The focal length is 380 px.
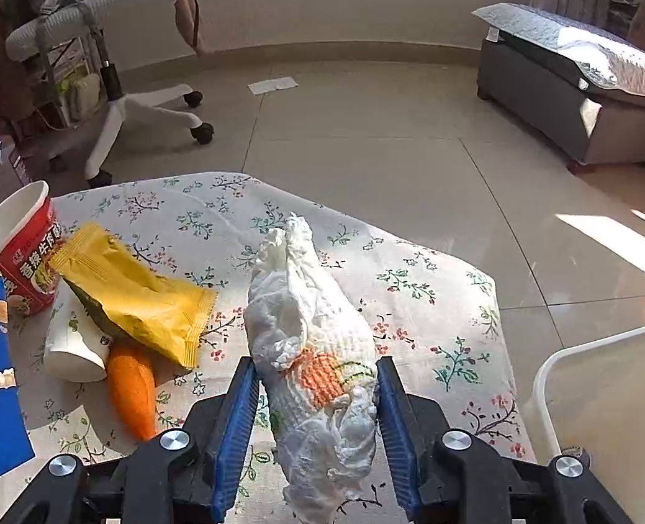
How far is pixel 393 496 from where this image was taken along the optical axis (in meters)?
0.184

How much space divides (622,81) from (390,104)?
0.722 m

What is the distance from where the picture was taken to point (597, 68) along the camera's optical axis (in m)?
0.642

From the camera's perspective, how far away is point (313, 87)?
1.268 metres

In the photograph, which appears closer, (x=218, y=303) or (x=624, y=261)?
(x=218, y=303)

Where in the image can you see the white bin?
(635, 428)

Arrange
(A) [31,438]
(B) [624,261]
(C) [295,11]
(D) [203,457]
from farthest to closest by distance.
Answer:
(C) [295,11]
(B) [624,261]
(A) [31,438]
(D) [203,457]

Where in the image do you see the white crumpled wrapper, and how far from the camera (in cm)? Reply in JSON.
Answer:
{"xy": [311, 366], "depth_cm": 10.2}

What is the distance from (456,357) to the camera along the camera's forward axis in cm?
24.2

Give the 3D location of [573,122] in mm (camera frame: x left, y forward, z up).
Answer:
(-673, 821, 381)

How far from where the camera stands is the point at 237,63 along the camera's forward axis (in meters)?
1.503

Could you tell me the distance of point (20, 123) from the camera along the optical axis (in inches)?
45.28

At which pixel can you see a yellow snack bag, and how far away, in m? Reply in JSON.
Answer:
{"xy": [131, 298], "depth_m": 0.243}

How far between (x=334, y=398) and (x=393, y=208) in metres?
0.715

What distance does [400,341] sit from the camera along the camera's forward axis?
0.848ft

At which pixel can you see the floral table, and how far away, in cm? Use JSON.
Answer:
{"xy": [443, 304], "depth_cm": 28.1}

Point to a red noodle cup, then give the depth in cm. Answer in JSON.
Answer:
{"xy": [20, 248], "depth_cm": 25.0}

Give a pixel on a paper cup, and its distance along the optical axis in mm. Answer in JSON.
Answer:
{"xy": [69, 341], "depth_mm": 215}

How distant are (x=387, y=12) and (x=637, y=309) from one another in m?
1.438

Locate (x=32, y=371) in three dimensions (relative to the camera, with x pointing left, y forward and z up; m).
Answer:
(0.250, 0.250, -0.092)

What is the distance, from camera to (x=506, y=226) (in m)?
0.735

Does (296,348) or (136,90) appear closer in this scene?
(296,348)

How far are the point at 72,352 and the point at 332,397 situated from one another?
0.206 meters
